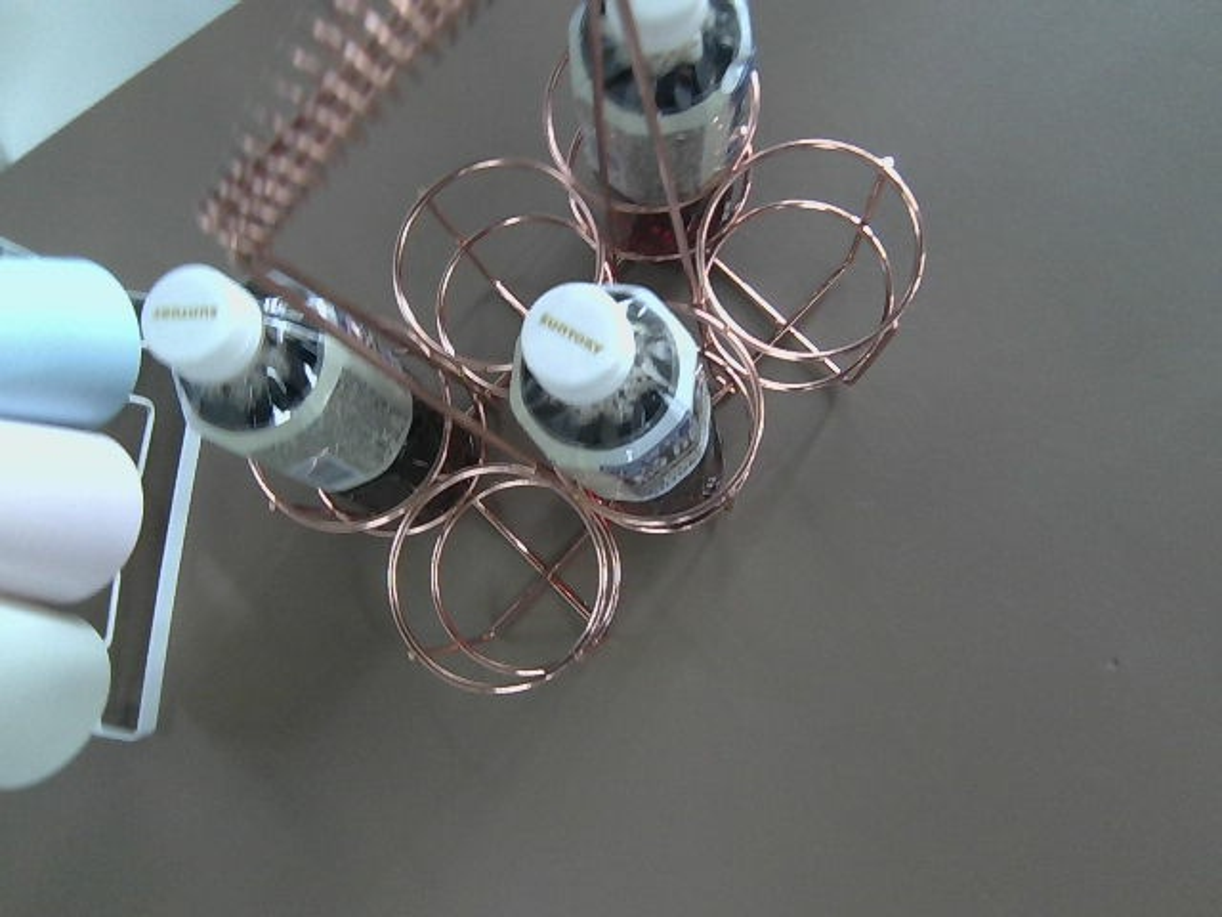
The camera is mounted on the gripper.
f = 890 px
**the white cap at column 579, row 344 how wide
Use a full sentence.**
To grasp the white cap at column 579, row 344, the gripper must open about 32 millimetres.

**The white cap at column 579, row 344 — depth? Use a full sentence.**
The white cap at column 579, row 344 has a depth from the camera of 252 millimetres.

